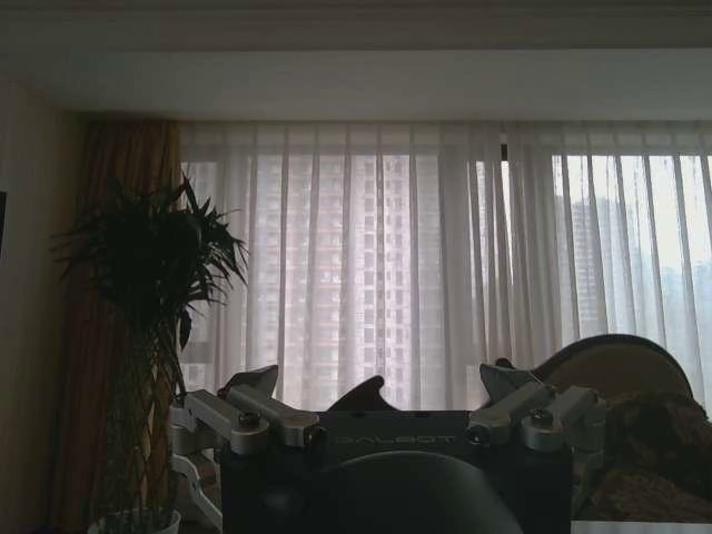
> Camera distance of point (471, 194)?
About 8.6 feet
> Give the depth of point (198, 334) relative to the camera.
About 8.2 feet
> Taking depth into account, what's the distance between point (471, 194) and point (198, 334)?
About 5.9 feet
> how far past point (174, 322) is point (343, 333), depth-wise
About 2.2 feet
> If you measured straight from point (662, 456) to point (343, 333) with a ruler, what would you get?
About 5.1 feet
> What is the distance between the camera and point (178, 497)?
About 7.9 feet
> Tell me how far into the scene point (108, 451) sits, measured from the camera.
About 5.7 feet
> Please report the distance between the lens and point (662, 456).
About 5.1 feet
